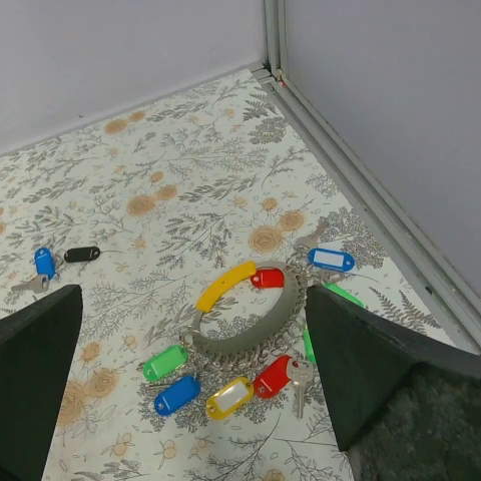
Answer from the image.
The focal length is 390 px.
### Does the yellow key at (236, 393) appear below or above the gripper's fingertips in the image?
below

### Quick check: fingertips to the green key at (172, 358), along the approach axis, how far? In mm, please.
approximately 85mm

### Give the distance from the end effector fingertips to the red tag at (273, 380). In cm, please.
approximately 24.9cm

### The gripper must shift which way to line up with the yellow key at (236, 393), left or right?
right

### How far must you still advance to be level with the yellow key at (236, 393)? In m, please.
approximately 0.046m

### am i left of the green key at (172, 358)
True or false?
false

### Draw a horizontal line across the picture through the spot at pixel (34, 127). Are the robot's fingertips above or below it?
below

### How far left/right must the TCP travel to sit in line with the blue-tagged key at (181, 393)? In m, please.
left: 0.012m

